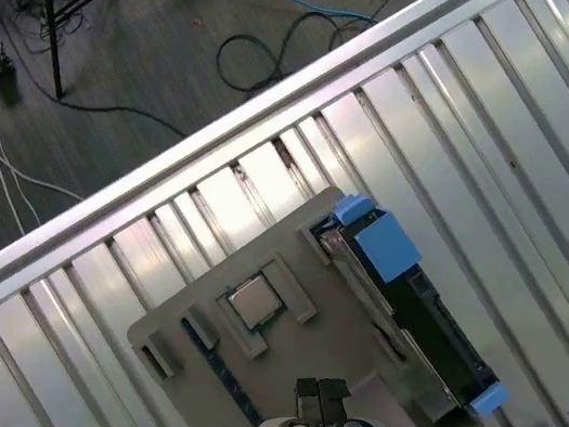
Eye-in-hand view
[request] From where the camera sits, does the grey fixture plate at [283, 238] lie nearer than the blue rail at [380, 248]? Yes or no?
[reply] No.
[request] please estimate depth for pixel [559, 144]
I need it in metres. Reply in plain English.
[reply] It's 0.362 meters away.
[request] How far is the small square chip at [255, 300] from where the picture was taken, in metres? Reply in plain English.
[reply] Around 0.331 meters.
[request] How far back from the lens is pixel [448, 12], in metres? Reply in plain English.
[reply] 0.371 meters.
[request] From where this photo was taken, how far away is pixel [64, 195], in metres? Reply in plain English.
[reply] The depth is 1.213 meters.
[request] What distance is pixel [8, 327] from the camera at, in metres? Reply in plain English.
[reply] 0.347 meters or so.
